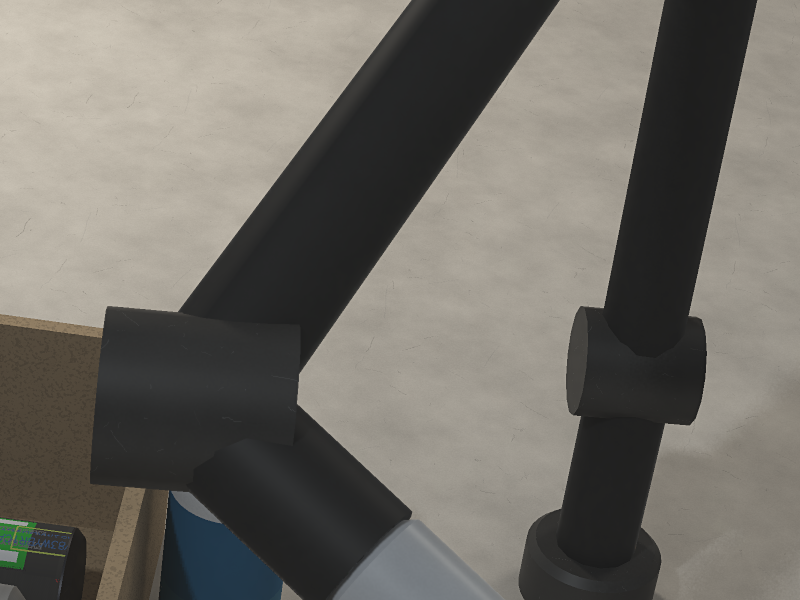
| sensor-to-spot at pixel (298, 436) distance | 64.7 cm. |
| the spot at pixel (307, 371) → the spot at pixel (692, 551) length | 25.2 cm. |
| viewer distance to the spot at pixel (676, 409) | 106.3 cm. |
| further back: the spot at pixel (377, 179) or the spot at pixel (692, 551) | The spot at pixel (692, 551). |
